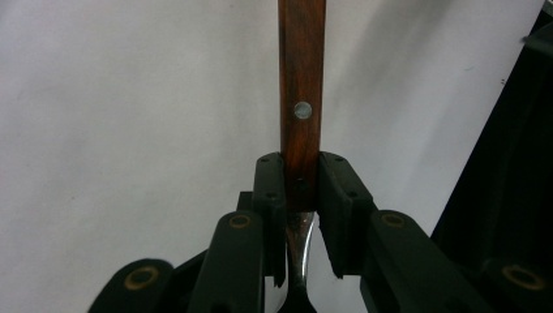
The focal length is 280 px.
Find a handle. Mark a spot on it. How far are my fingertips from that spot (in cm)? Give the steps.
Where the fingertips would meet: pixel (300, 175), depth ~ 11.4 cm
Handle: pixel (300, 78), depth ~ 7.9 cm
Forward = object depth - fingertip depth = 7.9 - 11.4 = -3.5 cm
Right of the fingertips ~ -0.3 cm
Down from the fingertips ~ -2.9 cm
Total distance = sqrt(forward**2 + right**2 + down**2) = sqrt((-3.5)**2 + (-0.3)**2 + (-2.9)**2) = 4.6 cm
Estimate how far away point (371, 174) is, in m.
0.140
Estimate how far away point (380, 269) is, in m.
0.062
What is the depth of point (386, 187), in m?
0.141
